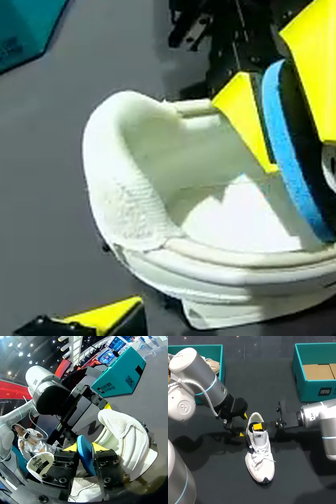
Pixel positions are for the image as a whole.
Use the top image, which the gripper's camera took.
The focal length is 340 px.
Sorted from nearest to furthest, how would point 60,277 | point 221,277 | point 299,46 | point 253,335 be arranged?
point 299,46
point 221,277
point 253,335
point 60,277

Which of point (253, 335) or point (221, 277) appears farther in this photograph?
point (253, 335)

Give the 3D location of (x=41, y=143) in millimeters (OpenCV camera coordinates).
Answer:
(-113, -21, 284)

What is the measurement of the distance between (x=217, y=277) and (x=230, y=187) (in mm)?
81

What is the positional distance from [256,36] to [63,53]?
0.274m

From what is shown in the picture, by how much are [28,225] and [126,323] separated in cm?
18.0

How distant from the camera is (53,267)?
22.1 centimetres

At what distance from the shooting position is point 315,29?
0.075 meters

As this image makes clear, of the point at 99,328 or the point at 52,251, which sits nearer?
the point at 99,328

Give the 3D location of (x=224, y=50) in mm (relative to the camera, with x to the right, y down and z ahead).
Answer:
(22, -51, 141)

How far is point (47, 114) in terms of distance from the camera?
0.984 feet

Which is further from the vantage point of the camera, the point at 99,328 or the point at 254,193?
the point at 254,193

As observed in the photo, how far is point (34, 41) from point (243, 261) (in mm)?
344

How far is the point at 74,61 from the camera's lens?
32.8 cm

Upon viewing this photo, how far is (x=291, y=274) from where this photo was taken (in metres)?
0.098

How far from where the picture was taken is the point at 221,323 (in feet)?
0.547

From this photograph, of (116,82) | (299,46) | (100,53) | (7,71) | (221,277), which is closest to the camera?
(299,46)

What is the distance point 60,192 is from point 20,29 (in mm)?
198

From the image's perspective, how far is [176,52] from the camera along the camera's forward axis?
0.946 ft

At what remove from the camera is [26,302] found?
0.216 metres

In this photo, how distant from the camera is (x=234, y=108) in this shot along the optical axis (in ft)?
0.418

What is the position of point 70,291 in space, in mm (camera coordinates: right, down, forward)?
(-69, 77, 209)

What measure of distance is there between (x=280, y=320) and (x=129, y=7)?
34.1cm
